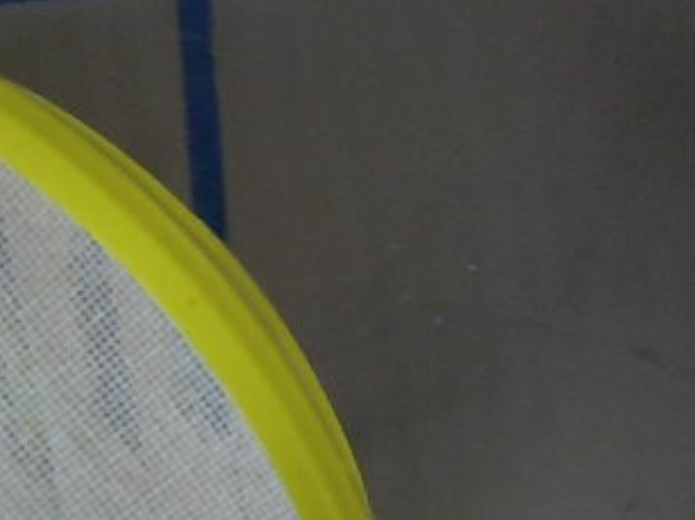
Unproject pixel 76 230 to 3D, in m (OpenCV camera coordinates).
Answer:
(-0.039, -0.004, 0.150)

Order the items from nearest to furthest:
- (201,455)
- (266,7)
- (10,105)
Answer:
(10,105) → (201,455) → (266,7)

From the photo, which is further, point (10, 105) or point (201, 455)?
point (201, 455)

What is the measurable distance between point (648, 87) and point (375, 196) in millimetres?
85

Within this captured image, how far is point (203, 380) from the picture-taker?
149 millimetres

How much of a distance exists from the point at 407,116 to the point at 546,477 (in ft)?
0.39

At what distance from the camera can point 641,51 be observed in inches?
12.46

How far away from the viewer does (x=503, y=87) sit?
316 millimetres

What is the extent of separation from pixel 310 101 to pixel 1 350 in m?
0.17

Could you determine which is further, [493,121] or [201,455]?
[493,121]

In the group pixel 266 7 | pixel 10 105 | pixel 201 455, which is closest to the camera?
pixel 10 105

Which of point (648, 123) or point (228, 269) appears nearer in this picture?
point (228, 269)

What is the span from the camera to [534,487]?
1.070ft

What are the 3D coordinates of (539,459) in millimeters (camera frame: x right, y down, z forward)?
(59, 62, 326)

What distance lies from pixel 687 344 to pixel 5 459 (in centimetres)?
22.7

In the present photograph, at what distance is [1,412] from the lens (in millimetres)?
159

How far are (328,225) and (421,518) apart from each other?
9.6cm

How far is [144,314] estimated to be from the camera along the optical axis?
5.91 inches

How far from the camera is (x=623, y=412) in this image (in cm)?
32.5

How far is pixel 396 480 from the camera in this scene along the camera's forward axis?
1.067 ft

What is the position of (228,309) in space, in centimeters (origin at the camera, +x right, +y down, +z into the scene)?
(-1.4, 0.6, 12.2)

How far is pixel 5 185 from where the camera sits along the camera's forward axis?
0.488 ft

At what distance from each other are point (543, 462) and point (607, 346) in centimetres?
4.1
